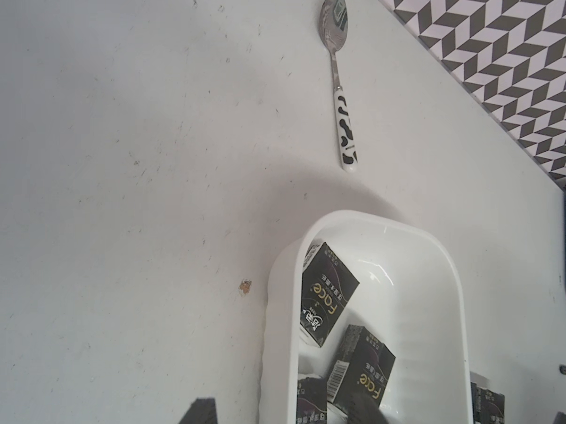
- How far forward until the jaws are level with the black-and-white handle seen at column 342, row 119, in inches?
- 11.1 inches.
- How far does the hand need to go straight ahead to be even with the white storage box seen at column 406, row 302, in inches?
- 6.9 inches.
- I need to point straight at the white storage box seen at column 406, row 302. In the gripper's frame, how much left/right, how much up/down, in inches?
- Right: 5.7 inches and down: 4.8 inches.
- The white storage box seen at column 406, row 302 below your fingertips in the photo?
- No.
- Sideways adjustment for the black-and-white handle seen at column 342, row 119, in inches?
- Right: 3.6 inches.
